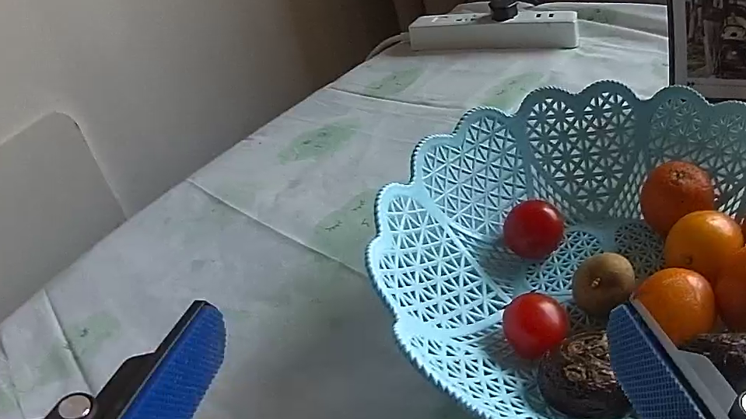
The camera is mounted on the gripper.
Would an on-camera flash light the kiwi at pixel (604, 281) less strongly than the white power strip?
no
Suppose a cable pulls the white power strip and the small red fruit at pixel (531, 225) toward the lens at the same speed. Does the small red fruit at pixel (531, 225) arrive first?
yes
Which half of the photo would a careless crop have to discard to lose the kiwi, right or left?
right
If the picture were mirrored top-to-bottom, would the small red fruit at pixel (531, 225) then sit nearer the top edge than the white power strip?
yes
